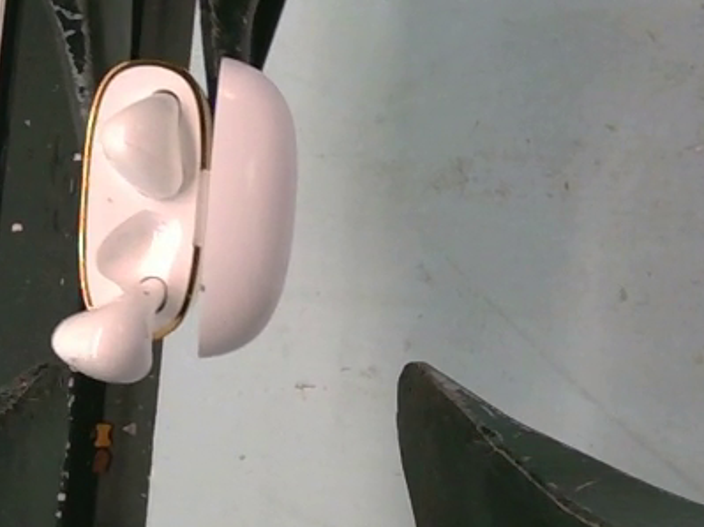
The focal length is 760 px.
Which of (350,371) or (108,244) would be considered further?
(350,371)

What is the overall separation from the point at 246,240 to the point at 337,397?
17.1cm

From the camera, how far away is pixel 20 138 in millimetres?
298

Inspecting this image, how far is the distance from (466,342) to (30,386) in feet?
0.624

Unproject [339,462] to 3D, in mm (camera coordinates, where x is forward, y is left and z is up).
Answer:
(284, 5, -75)

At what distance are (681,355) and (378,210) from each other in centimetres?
11.7

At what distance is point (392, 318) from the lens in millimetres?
289

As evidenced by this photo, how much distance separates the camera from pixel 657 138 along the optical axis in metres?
0.291

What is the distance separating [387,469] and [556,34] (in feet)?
0.564

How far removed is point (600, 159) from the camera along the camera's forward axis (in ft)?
0.955

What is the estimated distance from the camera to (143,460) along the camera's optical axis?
29.9 centimetres

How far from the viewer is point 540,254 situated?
0.948 feet

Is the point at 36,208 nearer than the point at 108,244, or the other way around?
the point at 108,244

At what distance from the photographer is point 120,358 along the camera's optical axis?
4.86 inches

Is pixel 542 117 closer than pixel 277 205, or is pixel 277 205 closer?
pixel 277 205

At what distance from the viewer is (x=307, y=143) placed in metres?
0.296

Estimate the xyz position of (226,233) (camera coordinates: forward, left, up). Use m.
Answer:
(0.125, 0.021, 0.005)

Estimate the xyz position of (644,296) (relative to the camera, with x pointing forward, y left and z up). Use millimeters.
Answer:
(286, -101, -12)

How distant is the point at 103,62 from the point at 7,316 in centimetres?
18.3

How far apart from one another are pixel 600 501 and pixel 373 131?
0.738ft

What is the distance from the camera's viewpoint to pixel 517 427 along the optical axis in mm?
112
